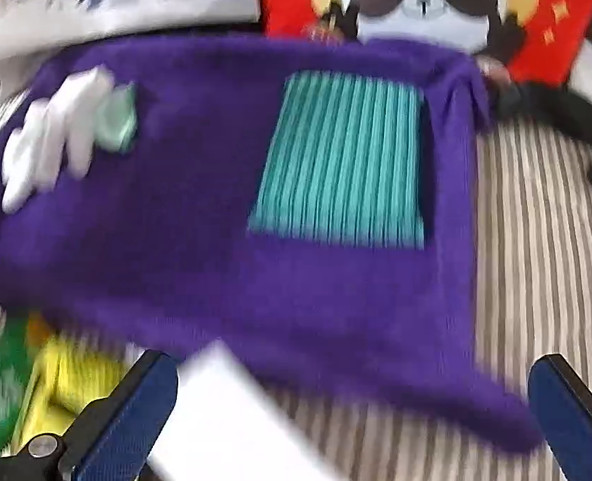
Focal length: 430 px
The distance between the camera and the point at (431, 200) comes out to 0.23 m.
Taking depth into account, the point at (562, 430) and the point at (431, 200) are 0.16 m apart.
For the point at (416, 434) versus the point at (504, 132), the deeper object is the point at (504, 132).
Comparing the point at (562, 430) with the point at (371, 15), the nearer to the camera is the point at (562, 430).
The camera sees the point at (111, 109) at a depth of 0.29 m.
From where the picture was taken, the point at (99, 89) is about 0.27 m away.
The real-world distance between the point at (371, 15) and the point at (99, 89) is approximately 0.20 m.
